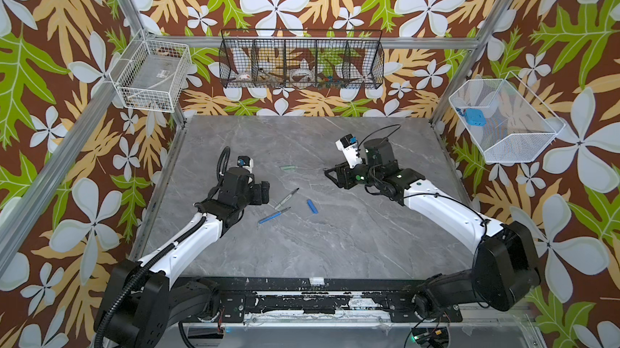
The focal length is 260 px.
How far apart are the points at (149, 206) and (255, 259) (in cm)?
48.0
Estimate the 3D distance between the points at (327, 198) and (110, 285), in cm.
70.0
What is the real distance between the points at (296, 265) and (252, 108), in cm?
70.1
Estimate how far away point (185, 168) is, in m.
1.07
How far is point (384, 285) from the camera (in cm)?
81.2
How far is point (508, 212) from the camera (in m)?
0.83
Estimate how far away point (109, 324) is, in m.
0.41
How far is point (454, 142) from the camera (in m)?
1.12
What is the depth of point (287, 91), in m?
1.15
